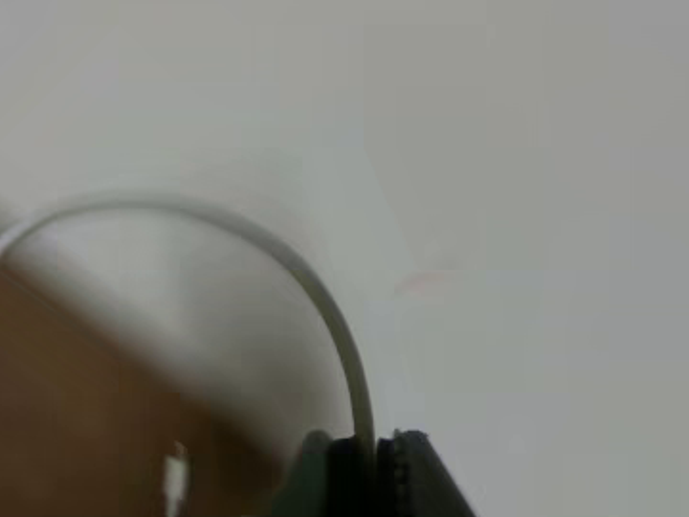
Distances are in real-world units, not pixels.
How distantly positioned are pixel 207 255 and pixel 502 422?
0.596 feet

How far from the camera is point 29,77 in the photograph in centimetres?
34.3

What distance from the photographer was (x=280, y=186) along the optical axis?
30.5 cm

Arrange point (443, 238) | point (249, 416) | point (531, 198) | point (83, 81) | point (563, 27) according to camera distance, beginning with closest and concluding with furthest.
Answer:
point (563, 27), point (531, 198), point (443, 238), point (83, 81), point (249, 416)

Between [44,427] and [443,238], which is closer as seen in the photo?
[443,238]

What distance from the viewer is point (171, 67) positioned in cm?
29.8

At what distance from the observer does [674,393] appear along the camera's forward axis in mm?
265

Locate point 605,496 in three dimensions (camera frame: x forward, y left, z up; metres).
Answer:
(0.308, -0.132, -0.120)

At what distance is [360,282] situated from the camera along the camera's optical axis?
312mm

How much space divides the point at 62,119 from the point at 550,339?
28.3 centimetres

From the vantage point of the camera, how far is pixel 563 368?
11.17 inches

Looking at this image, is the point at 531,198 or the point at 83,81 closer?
the point at 531,198

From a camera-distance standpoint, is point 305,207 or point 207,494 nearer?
point 305,207

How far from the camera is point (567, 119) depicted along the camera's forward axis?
0.230 metres

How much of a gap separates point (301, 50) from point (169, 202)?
124 mm

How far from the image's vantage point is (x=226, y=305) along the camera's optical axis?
0.363m

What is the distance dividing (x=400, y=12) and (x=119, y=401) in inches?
9.96

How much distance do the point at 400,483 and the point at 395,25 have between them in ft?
0.661

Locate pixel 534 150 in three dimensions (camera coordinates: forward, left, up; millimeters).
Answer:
(241, -75, 43)

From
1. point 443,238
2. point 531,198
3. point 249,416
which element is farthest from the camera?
point 249,416

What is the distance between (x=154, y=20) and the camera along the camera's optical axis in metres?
0.289

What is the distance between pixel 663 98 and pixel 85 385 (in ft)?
1.029

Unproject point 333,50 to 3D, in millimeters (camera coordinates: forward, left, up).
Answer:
(257, 4, 86)
